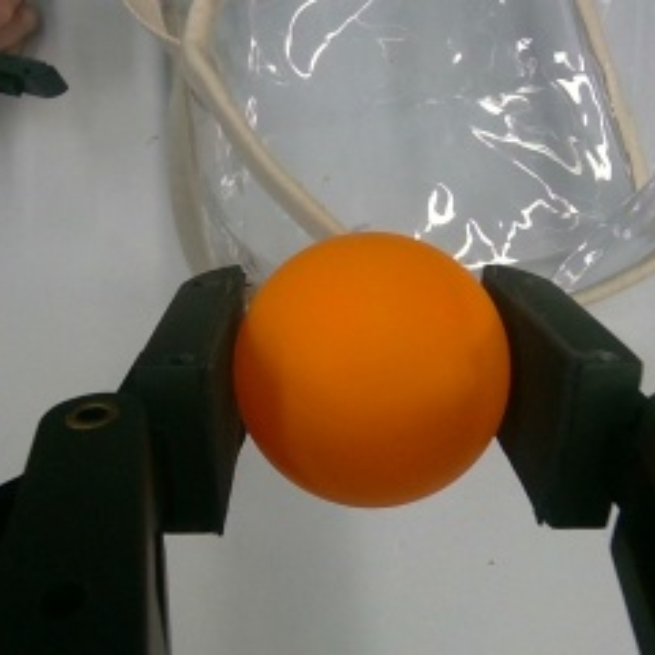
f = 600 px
open gripper how much for the orange ball (centimetres)?
Answer:
4.3 cm
